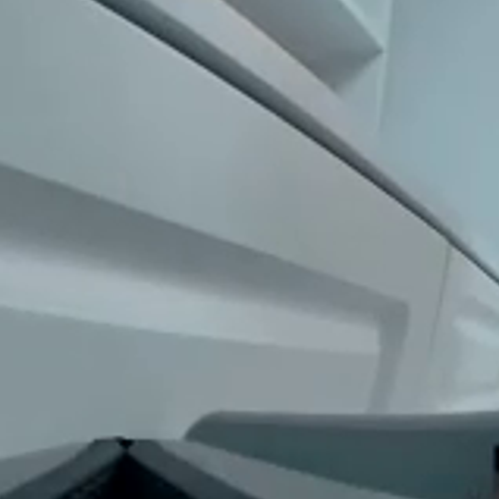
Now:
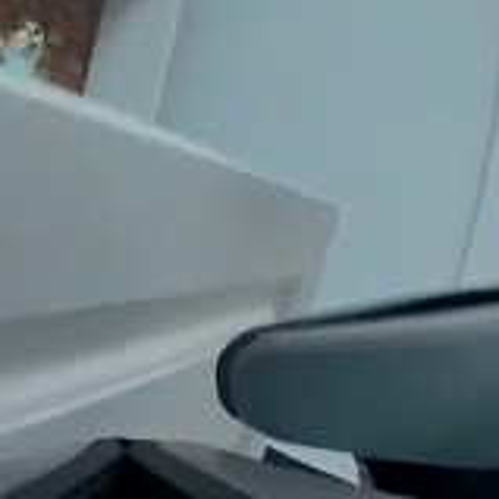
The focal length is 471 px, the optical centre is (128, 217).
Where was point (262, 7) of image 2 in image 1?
[461, 98]
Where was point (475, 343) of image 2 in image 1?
moved
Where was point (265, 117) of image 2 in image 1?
[480, 221]
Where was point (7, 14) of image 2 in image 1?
hidden
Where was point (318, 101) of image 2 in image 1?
out of view
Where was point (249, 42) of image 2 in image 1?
[451, 137]
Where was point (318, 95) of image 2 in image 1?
out of view
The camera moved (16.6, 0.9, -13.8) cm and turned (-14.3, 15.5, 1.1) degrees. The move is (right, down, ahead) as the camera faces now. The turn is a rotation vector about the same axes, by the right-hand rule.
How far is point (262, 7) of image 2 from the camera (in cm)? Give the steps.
Match in image 1: (461, 98)
Lens distortion: too large to triangulate
Depth: about 129.4 cm
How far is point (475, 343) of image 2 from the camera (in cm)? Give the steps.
Match in image 1: it moved, so can't triangulate
Depth: about 7.3 cm
